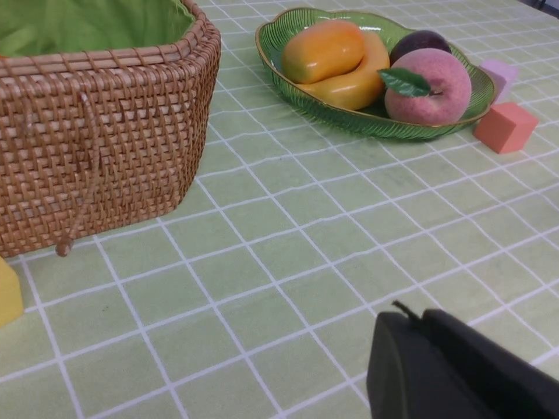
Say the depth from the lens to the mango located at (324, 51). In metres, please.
0.518 m
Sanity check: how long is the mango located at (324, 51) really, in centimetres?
8.5 cm
